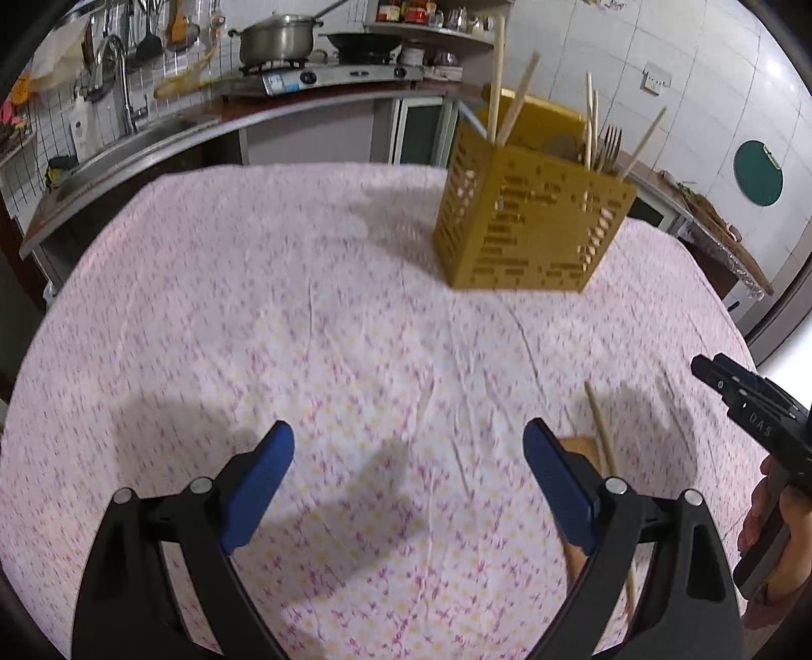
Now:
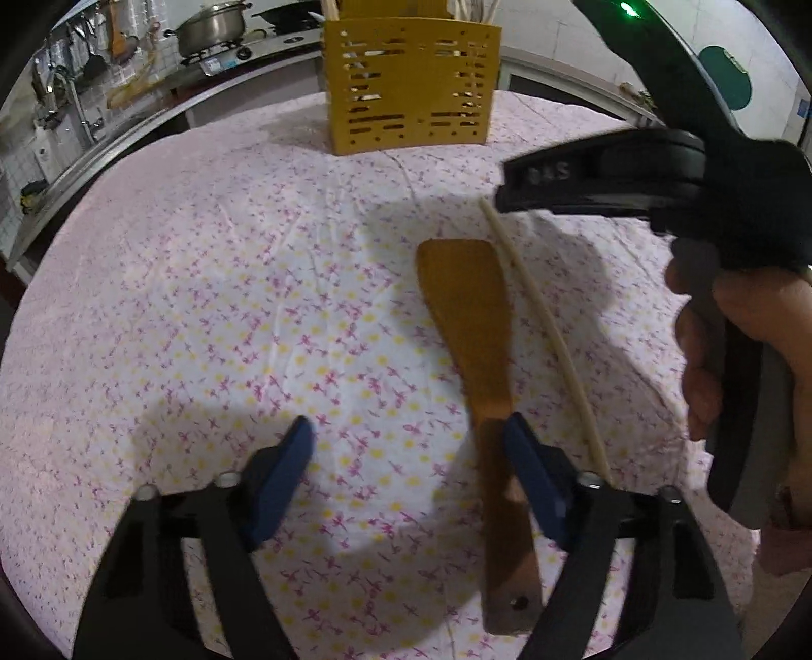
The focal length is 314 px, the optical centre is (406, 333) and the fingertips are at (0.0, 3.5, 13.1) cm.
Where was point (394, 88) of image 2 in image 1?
[531, 234]
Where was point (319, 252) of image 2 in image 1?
[462, 440]
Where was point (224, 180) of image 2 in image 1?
[323, 290]
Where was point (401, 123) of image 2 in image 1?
[522, 269]
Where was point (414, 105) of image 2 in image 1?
[540, 253]
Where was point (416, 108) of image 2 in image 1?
[541, 256]
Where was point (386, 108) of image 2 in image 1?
[515, 253]
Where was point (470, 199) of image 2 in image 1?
[579, 380]
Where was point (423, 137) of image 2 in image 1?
[534, 283]
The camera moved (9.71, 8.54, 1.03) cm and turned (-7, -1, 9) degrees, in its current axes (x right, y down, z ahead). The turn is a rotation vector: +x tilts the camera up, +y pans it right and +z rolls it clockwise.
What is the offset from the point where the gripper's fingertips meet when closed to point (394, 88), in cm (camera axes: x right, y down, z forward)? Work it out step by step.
In image 1: (531, 234)
Lens distortion: too large to triangulate
Depth ≈ 20.1 cm
Right of the camera ≈ -1.0 cm
Down from the camera ≈ -20.4 cm
Offset = (right, down, depth) - fingertips = (-1.0, -20.4, 20.1) - (0.0, 3.5, 13.1) = (-1.0, -23.9, 7.0) cm
Is that point where the fingertips would close? no
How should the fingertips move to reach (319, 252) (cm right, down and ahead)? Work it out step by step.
In image 1: (462, 440)
Lens distortion: small
Corrected for the turn = (462, 440) rotated by (7, 1, -9) degrees = (478, 389)
Parallax in x = 478 - 319 = 159 px
Pixels from centre = 478 - 406 = 72 px
Depth = (focal length * move right - pixels from centre * move ahead) / parallax = (314 * 9.71 - 72 * 1.03) / 159 = (3048.94 - 74.16) / 159 = 2974.78 / 159 = 18.7 cm
Right of the camera ≈ -5.5 cm
Down from the camera ≈ -5.1 cm
Offset = (right, down, depth) - fingertips = (-5.5, -5.1, 18.7) - (0.0, 3.5, 13.1) = (-5.5, -8.6, 5.6) cm
Is that point where the fingertips would close? no
